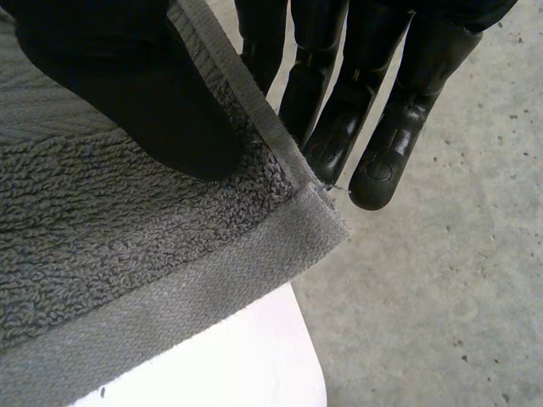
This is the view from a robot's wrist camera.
> Tell me which of the point at column 335, row 380 and the point at column 525, row 207 sits nearer to the lens.
Options: the point at column 525, row 207 | the point at column 335, row 380
the point at column 525, row 207
> depth from camera for the point at column 389, row 269
Options: 49.7 centimeters | 25.5 centimeters
49.7 centimeters
> From this vantage point, how far off is the point at column 443, row 105?
Options: 45.8 centimeters | 28.2 centimeters
45.8 centimeters
> The point at column 405, row 354 is less than 20 centimeters from camera, true?
Options: Yes | No
No
> What is the distance between the camera and the point at column 285, row 72?
Options: 105.7 centimeters | 51.1 centimeters
51.1 centimeters
> Need depth of the point at column 416, row 360 from the camera.
Options: 49.9 centimeters | 18.3 centimeters | 82.5 centimeters | 30.2 centimeters
49.9 centimeters
